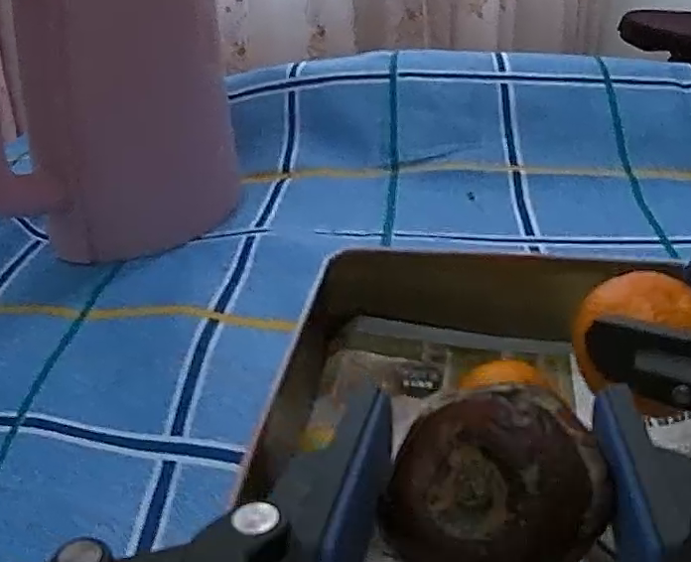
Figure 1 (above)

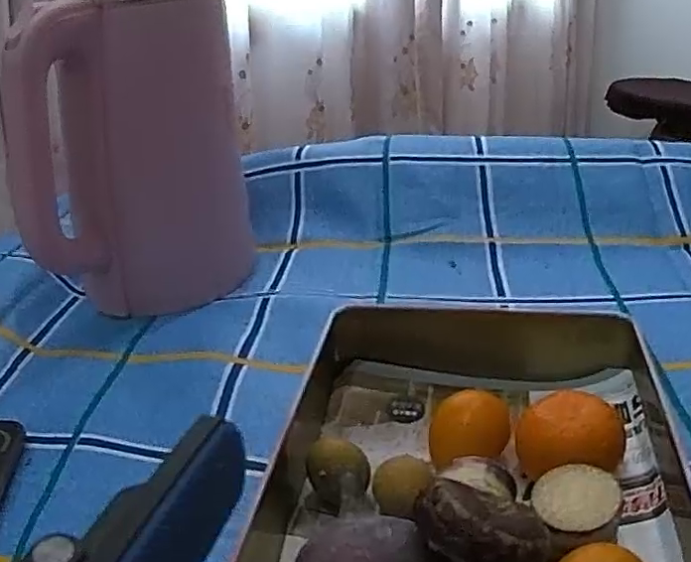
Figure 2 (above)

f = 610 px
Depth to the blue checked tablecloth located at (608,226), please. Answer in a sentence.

The depth of the blue checked tablecloth located at (608,226) is 17.2 inches.

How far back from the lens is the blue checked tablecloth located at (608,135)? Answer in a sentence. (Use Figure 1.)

The distance from the camera to the blue checked tablecloth located at (608,135) comes out to 14.8 inches.

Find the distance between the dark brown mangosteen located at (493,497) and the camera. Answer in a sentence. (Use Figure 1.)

The dark brown mangosteen located at (493,497) has a depth from the camera of 3.6 inches.

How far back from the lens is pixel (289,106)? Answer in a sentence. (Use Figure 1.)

Pixel (289,106) lies at roughly 17.0 inches from the camera.

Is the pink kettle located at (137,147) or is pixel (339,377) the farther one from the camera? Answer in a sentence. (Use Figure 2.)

As for the pink kettle located at (137,147) and pixel (339,377), the farther away is the pink kettle located at (137,147).

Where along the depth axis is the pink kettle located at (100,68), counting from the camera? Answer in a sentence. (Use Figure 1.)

The pink kettle located at (100,68) is at a depth of 11.3 inches.

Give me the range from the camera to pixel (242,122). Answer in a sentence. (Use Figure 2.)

Measured from the camera, pixel (242,122) is 46.8 inches away.

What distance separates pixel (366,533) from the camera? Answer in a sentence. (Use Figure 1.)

The range from the camera to pixel (366,533) is 3.7 inches.

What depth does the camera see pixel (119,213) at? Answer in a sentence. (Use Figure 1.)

Measured from the camera, pixel (119,213) is 12.8 inches away.

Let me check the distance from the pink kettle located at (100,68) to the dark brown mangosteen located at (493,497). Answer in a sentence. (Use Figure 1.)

From the pink kettle located at (100,68) to the dark brown mangosteen located at (493,497) it is 11.3 inches.

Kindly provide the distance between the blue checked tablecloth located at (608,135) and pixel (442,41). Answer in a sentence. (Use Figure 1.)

The actual distance between the blue checked tablecloth located at (608,135) and pixel (442,41) is close to 48.4 inches.

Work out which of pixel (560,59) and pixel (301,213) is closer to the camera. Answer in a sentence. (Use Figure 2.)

The nearer to the camera, of pixel (560,59) and pixel (301,213), is pixel (301,213).

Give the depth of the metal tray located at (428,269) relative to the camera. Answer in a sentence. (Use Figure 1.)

Measured from the camera, the metal tray located at (428,269) is 9.3 inches away.

